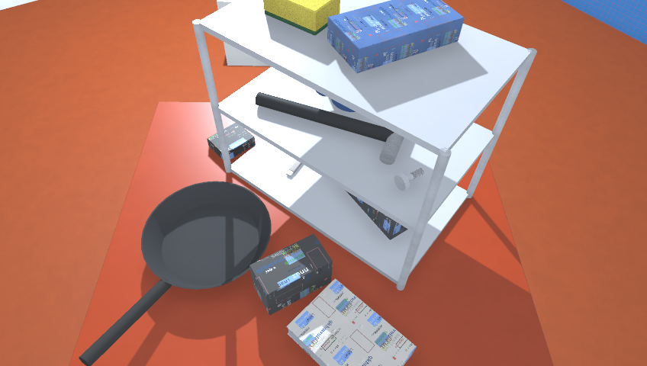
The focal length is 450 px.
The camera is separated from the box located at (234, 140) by 1028mm.
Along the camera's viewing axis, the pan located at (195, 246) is 877mm out.
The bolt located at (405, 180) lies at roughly 720mm from the camera.
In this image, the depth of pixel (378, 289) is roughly 833mm.
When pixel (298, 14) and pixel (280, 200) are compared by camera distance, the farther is pixel (280, 200).
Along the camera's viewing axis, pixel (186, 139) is 1063mm out.
